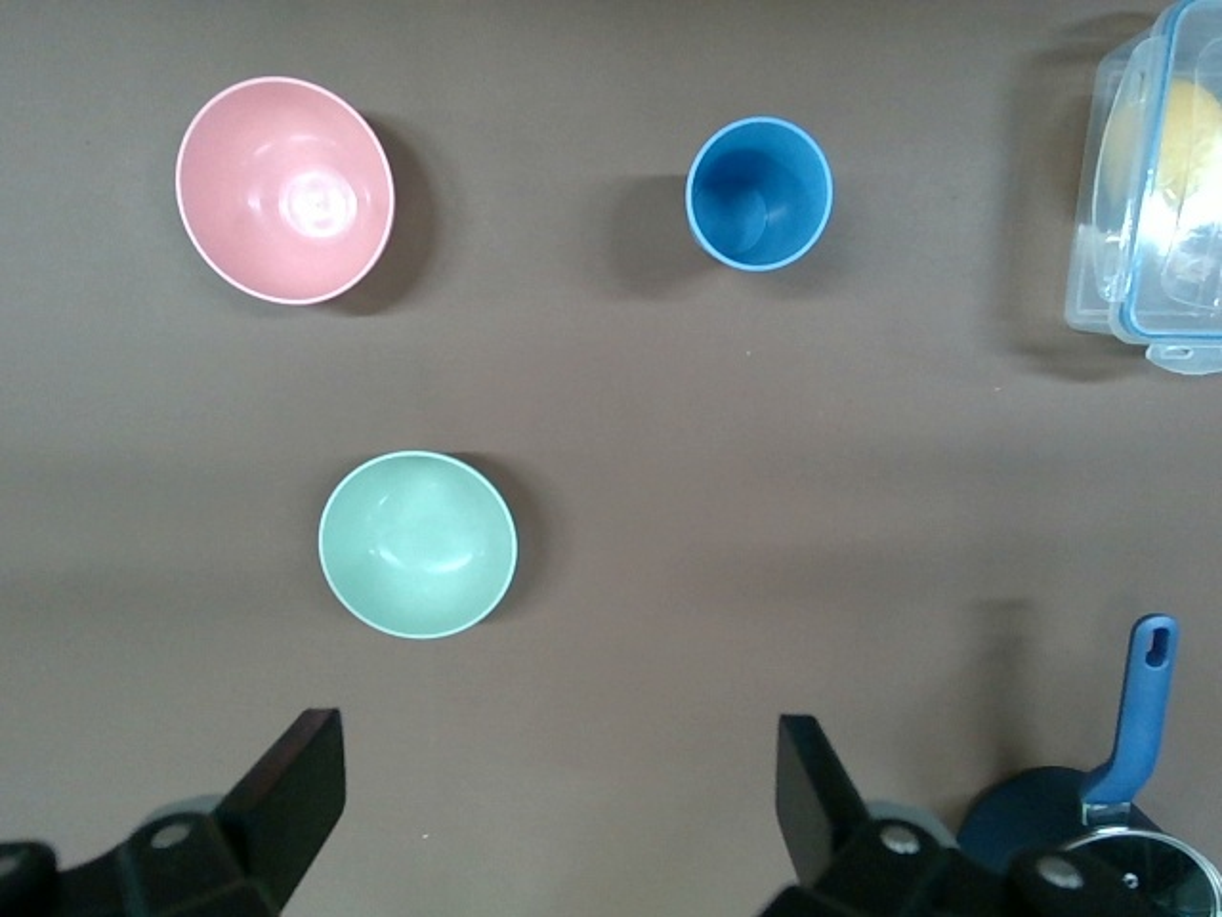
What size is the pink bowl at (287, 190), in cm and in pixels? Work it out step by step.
Real span ≈ 13.3 cm
Edges: (210, 264), (358, 117)
Span in pixels = √((358 - 210)² + (264 - 117)²) = 209 px
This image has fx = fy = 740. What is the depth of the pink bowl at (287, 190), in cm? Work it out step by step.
Distance from the camera = focal length × real span / span in pixels = 740 × 13.3 / 209 = 47.1 cm
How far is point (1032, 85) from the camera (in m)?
0.501
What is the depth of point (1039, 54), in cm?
49.7
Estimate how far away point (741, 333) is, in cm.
53.1
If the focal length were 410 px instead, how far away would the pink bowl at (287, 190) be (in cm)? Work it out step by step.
Distance from the camera = focal length × real span / span in pixels = 410 × 13.3 / 209 = 26.1 cm
